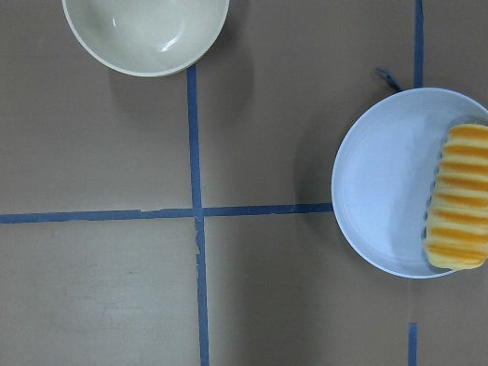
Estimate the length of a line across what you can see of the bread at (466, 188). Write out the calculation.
Real size ≈ 14.9 cm
Edges: (453, 269), (478, 125)
Size in the image = √((478 - 453)² + (269 - 125)²) = 146 px
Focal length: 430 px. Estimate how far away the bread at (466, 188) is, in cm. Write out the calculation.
Depth = focal length · real size / size in the image = 430 · 14.9 / 146 = 43.9 cm
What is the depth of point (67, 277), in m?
0.479
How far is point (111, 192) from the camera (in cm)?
47.0
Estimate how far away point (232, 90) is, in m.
0.461
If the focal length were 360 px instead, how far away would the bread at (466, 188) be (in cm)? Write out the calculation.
Depth = focal length · real size / size in the image = 360 · 14.9 / 146 = 36.7 cm
